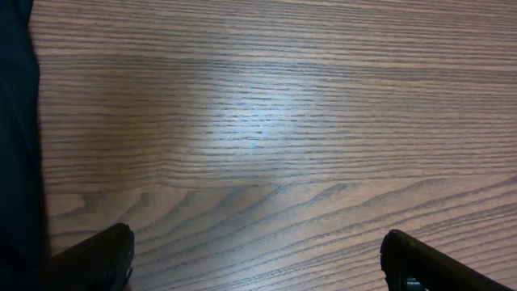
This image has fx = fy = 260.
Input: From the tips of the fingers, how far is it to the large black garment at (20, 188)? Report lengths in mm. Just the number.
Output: 150
